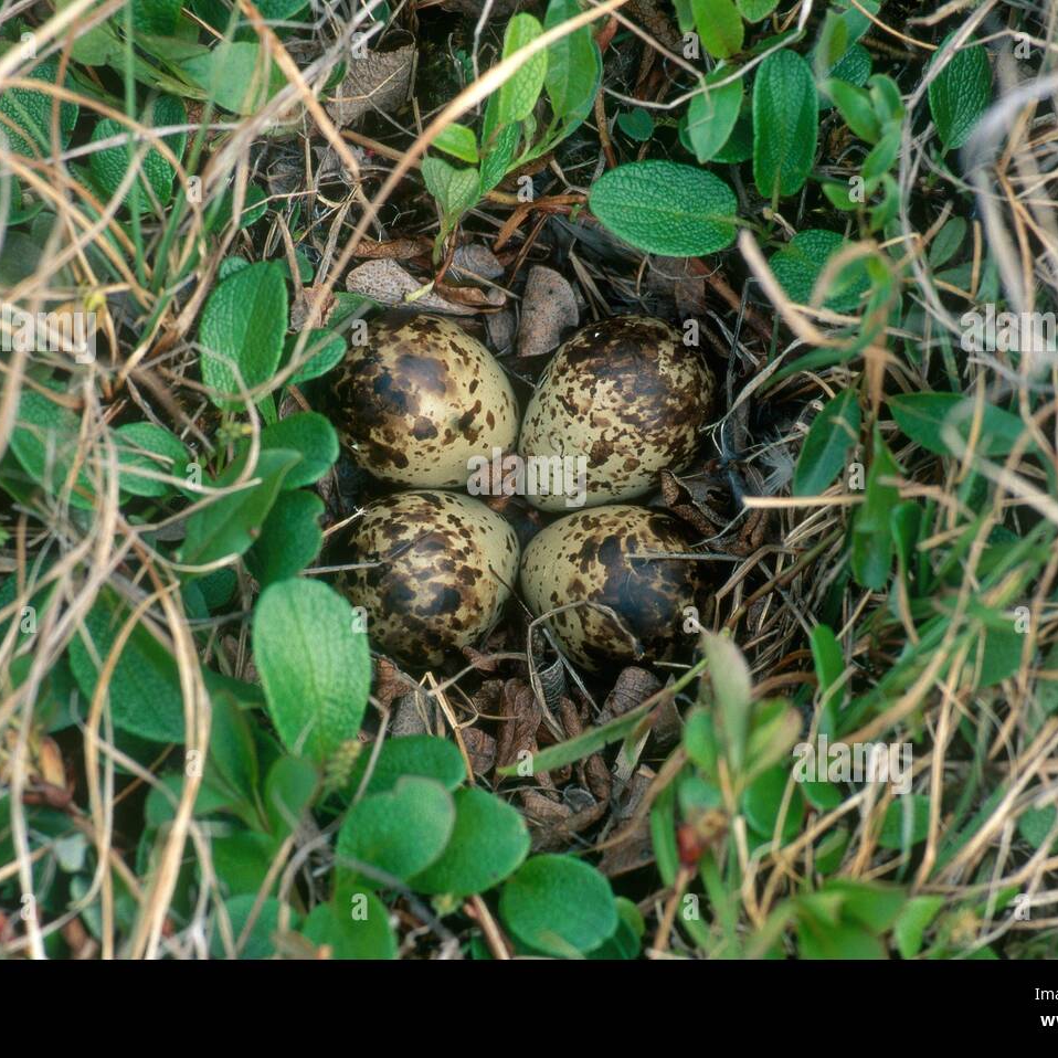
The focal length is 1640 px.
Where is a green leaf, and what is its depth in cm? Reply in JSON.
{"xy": [310, 665], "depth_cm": 21.8}
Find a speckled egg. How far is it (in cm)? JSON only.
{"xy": [617, 410], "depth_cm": 24.9}
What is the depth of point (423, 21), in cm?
26.1
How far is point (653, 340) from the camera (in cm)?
25.2
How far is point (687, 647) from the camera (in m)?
0.25
